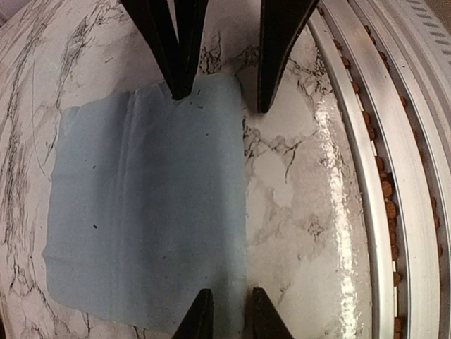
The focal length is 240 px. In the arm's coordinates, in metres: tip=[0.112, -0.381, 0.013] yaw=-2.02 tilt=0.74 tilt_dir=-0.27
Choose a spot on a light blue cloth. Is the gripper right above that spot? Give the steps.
Light blue cloth: pixel (148, 222)
Spot straight below the gripper: (234, 296)
Gap right in the image ≈ -0.043 m
Gap up in the image ≈ 0.034 m
Image right, in the arm's axes = (cos(yaw), sin(yaw)) = (cos(-2.02), sin(-2.02)) = (-0.434, -0.901)
Image up, in the arm's axes = (-sin(yaw), cos(yaw)) = (0.901, -0.434)
Move = gap right · image right + gap up · image up = -0.043 · (-0.434, -0.901) + 0.034 · (0.901, -0.434) = (0.049, 0.024) m
New position = tip + move = (0.112, -0.381) + (0.049, 0.024) = (0.161, -0.357) m
Length of the move = √(0.049² + 0.024²) = 0.055 m
Lined up (within 0.02 m)? 0.055 ≥ 0.02, so no
